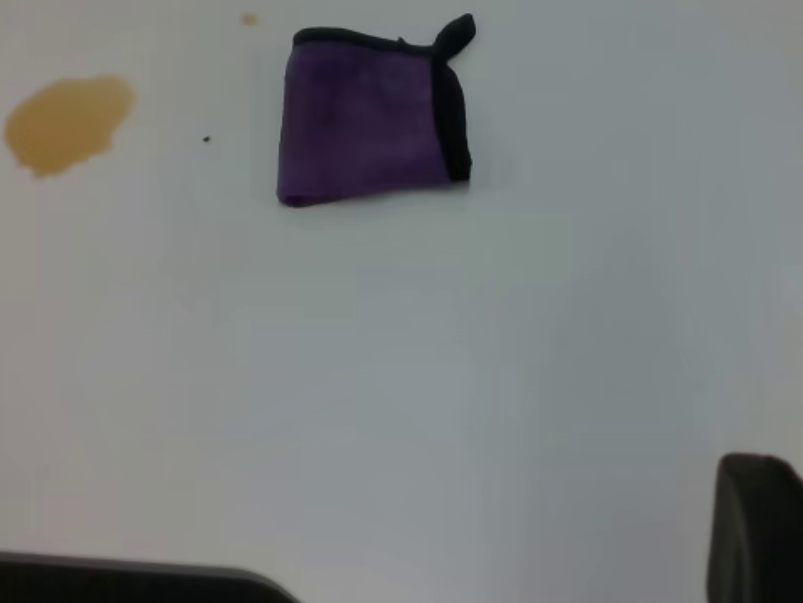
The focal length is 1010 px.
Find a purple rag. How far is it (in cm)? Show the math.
Location: (374, 106)
Edge pixels: (283, 119), (462, 104)
Span in pixels = sqrt((462 - 283)^2 + (119 - 104)^2) = 180 px
Real span: about 10.3 cm
Distance = focal length * real span / span in pixels = 1010 * 10.3 / 180 = 57.8 cm
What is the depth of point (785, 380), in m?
0.507
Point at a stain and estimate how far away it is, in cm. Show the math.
Location: (64, 126)
Edge pixels: (11, 149), (134, 92)
Span in pixels = sqrt((134 - 11)^2 + (149 - 92)^2) = 136 px
Real span: about 7.5 cm
Distance = focal length * real span / span in pixels = 1010 * 7.5 / 136 = 55.7 cm
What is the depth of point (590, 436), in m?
0.492
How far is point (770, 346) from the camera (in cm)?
51.6
